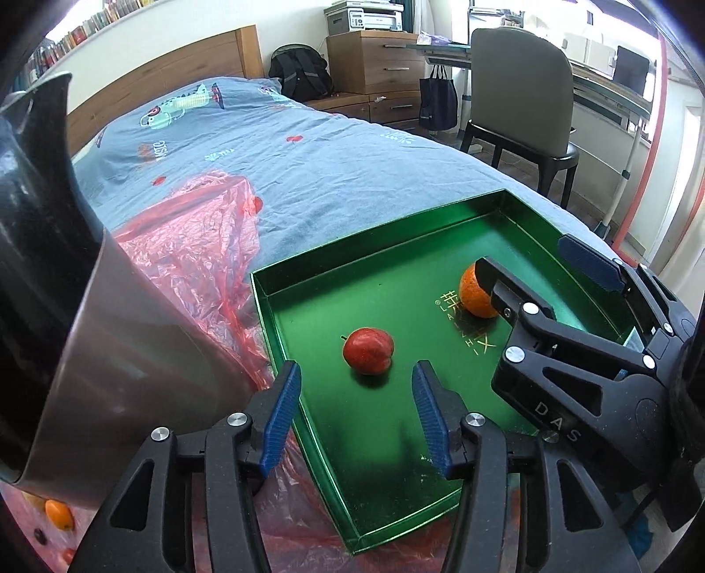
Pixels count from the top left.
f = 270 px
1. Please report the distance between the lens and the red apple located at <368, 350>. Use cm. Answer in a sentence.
The z-distance from the camera to the red apple located at <368, 350> is 17.1 centimetres.
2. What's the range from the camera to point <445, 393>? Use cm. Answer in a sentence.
The image puts point <445, 393> at a depth of 8.8 centimetres.
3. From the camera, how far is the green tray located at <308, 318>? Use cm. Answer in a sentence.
The z-distance from the camera to the green tray located at <308, 318> is 22.4 centimetres.
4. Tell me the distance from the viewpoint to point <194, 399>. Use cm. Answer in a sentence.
From the lens, point <194, 399> is about 10.1 centimetres away.
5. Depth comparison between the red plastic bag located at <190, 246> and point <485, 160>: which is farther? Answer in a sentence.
From the camera's viewpoint, the farther of the red plastic bag located at <190, 246> and point <485, 160> is point <485, 160>.
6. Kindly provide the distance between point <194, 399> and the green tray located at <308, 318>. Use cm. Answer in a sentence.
The distance separating point <194, 399> and the green tray located at <308, 318> is roughly 13.1 centimetres.
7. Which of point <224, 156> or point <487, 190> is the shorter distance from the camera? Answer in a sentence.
Point <224, 156> and point <487, 190> differ in depth, and the closer of them is point <487, 190>.
